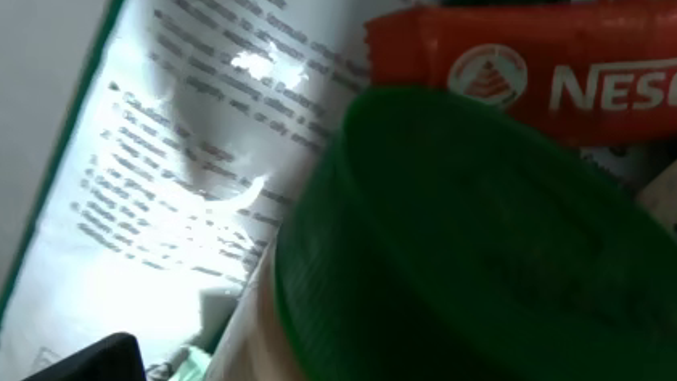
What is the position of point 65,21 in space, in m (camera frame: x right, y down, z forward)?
(-0.054, -0.034, 0.109)

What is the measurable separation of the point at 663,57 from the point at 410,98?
4.6 centimetres

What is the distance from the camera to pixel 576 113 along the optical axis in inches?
3.68

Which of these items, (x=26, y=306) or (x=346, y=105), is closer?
(x=346, y=105)

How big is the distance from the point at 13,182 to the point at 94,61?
4.0 cm

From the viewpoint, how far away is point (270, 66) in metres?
0.10

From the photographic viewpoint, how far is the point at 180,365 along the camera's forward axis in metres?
0.14

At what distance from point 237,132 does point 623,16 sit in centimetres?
7.7

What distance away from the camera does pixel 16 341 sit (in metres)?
0.15

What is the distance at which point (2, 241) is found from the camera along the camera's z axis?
13.8 centimetres

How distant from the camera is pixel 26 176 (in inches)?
5.02

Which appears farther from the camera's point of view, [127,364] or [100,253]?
[100,253]

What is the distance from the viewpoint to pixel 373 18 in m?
0.10

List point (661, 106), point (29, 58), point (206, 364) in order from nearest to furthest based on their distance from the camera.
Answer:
point (661, 106) → point (29, 58) → point (206, 364)

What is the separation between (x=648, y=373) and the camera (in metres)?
0.06

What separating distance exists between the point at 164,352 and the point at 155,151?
58 millimetres

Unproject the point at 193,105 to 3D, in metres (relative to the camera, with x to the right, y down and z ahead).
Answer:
(-0.029, -0.018, 0.111)

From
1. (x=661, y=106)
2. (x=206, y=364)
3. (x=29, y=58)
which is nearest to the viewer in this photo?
(x=661, y=106)

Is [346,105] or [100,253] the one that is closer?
[346,105]

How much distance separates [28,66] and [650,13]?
122 millimetres

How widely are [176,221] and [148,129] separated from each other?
2.2 centimetres

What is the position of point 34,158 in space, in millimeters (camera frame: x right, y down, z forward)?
(-68, -7, 125)

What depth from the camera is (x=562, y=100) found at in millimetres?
93
